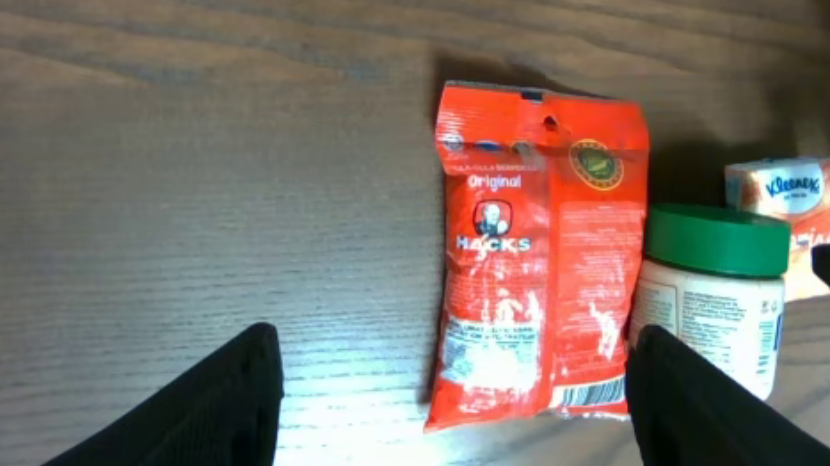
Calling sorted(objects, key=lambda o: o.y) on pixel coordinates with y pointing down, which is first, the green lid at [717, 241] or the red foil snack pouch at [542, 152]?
The red foil snack pouch.
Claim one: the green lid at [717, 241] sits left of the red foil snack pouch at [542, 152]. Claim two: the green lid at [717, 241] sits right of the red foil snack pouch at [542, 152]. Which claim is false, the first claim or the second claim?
The first claim.
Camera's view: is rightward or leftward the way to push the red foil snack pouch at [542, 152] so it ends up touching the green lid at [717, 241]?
Rightward.
